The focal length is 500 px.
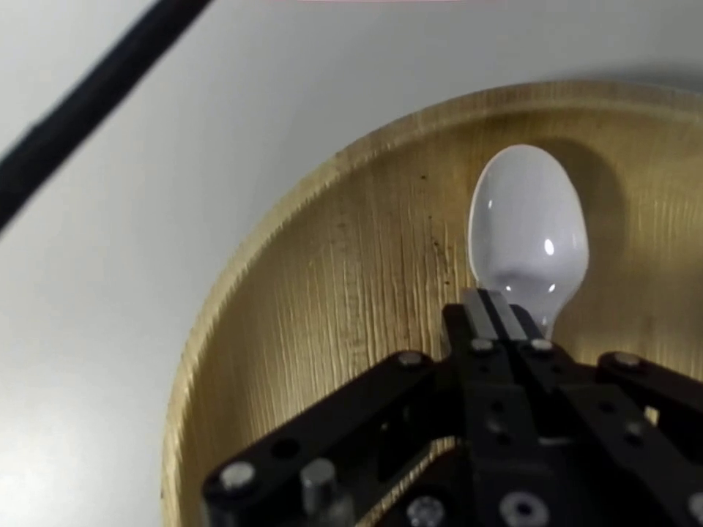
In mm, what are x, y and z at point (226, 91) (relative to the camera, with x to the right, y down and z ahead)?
(-49, -68, 201)

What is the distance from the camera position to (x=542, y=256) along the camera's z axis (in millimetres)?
165

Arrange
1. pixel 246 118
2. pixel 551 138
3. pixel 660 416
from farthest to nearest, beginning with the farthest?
pixel 246 118 > pixel 551 138 > pixel 660 416

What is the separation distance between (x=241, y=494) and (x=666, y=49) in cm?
19.1

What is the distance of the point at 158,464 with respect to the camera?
0.650 feet

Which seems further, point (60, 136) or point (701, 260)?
point (60, 136)

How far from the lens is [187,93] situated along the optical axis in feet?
0.67

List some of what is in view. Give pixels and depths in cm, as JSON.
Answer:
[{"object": "white spoon", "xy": [529, 220], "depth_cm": 16.5}, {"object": "round wooden plate", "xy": [332, 293], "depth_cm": 18.3}]

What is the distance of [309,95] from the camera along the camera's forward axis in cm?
19.4

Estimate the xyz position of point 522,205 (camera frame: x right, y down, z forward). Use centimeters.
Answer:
(5.8, -2.0, 16.5)

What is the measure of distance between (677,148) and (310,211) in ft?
0.39

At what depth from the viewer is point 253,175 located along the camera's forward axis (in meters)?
0.20

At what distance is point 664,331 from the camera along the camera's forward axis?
0.16m

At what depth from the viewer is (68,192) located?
0.21 meters

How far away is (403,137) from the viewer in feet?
0.52

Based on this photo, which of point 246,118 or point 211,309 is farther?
point 246,118

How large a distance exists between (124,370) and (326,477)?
0.14 m

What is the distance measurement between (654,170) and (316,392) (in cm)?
13.9
